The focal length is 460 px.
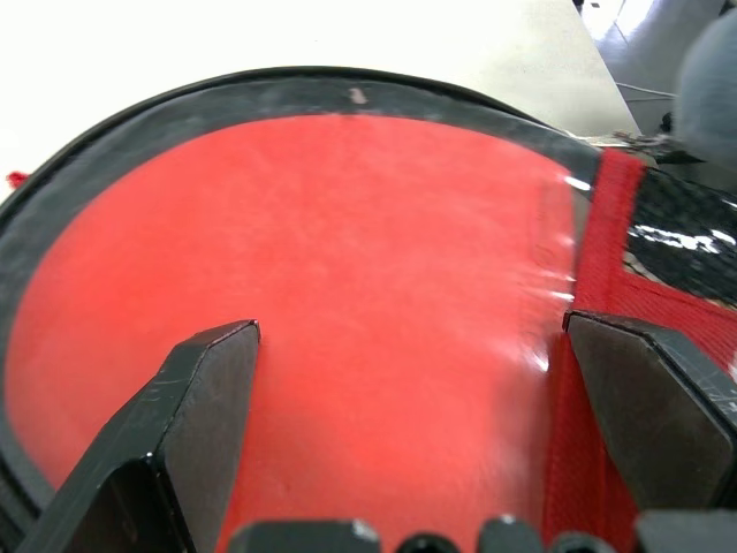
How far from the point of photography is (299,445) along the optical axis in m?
0.097

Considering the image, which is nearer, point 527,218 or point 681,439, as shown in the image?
point 681,439

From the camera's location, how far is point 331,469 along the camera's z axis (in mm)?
95

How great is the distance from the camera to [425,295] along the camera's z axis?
11.6cm

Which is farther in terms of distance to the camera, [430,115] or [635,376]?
[430,115]

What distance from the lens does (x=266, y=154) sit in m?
0.142

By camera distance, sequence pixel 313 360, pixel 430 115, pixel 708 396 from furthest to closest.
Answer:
pixel 430 115 > pixel 313 360 > pixel 708 396

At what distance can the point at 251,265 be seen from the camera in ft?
0.402

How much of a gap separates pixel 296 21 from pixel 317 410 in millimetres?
212

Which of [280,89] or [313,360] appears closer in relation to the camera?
[313,360]

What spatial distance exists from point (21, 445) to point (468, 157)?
0.135 meters

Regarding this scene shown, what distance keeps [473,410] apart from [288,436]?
41 millimetres

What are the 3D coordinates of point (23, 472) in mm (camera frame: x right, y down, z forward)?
(-66, 38, 87)

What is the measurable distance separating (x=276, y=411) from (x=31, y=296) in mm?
69

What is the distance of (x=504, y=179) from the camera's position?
137 mm

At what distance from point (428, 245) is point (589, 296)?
0.043 m

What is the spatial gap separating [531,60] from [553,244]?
0.489 feet

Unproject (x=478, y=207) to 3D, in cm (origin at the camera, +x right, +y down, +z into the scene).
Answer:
(3.2, -2.1, 13.2)

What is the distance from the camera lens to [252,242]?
0.415 ft

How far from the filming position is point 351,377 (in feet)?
0.344

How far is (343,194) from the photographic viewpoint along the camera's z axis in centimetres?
13.5

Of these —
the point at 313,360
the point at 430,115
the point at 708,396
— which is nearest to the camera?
the point at 708,396

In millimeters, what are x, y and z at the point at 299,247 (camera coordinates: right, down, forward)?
(-19, -9, 126)
